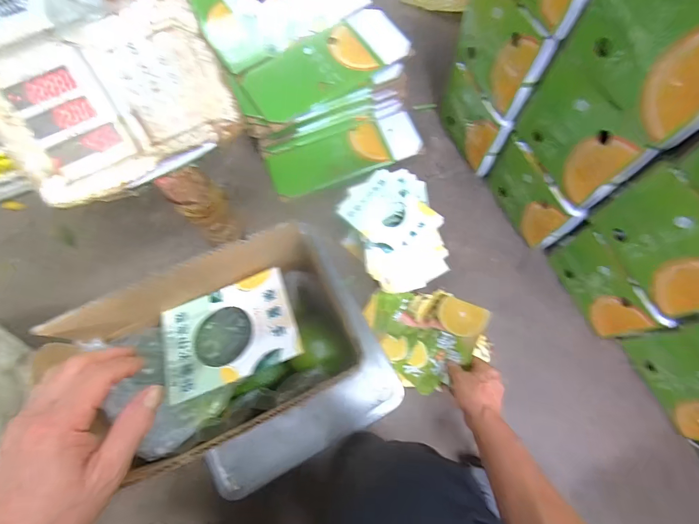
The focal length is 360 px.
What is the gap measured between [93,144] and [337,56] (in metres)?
0.486

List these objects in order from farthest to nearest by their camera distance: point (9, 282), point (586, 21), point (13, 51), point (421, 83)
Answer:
point (421, 83) → point (9, 282) → point (586, 21) → point (13, 51)

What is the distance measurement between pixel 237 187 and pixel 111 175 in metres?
0.349

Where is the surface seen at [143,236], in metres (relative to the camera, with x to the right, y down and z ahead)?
(-0.445, -0.055, 0.773)

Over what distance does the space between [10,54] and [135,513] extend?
26.79 inches

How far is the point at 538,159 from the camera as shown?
0.563m

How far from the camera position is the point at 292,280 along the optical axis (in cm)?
40.5

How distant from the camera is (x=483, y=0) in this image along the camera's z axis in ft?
1.818

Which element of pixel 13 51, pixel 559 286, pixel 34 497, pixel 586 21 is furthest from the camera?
pixel 559 286

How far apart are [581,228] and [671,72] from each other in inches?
10.74

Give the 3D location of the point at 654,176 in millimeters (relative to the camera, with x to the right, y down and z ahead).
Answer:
(355, -99, 416)

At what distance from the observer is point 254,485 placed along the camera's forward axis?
0.512 m

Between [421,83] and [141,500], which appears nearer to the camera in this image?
[141,500]

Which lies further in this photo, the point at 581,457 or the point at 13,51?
the point at 581,457

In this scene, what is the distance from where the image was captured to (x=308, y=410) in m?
0.523

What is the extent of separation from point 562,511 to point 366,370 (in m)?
0.282

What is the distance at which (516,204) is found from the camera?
2.249 ft

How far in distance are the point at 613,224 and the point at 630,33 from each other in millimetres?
240

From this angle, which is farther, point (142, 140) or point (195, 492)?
point (195, 492)

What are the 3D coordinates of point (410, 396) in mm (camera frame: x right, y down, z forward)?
(103, 227, 602)

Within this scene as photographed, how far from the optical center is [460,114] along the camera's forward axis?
709 millimetres

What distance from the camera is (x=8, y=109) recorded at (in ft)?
1.236

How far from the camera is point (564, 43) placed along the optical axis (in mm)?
446
